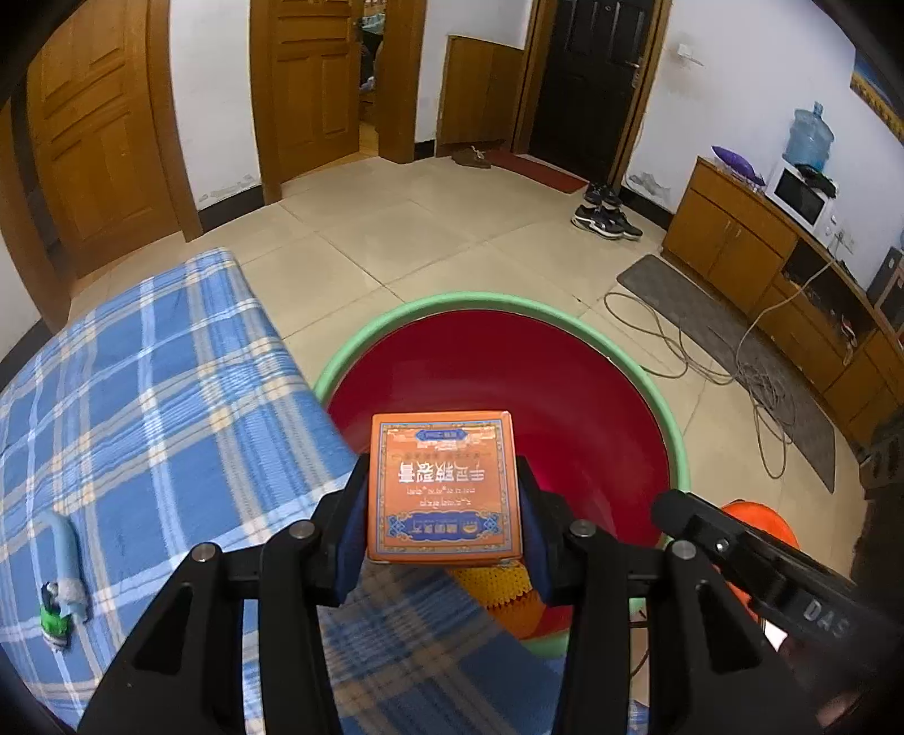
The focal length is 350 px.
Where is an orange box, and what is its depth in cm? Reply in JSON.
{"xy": [444, 480], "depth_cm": 9.8}
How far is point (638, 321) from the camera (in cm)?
111.5
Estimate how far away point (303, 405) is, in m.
0.171
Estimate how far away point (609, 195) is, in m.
1.792
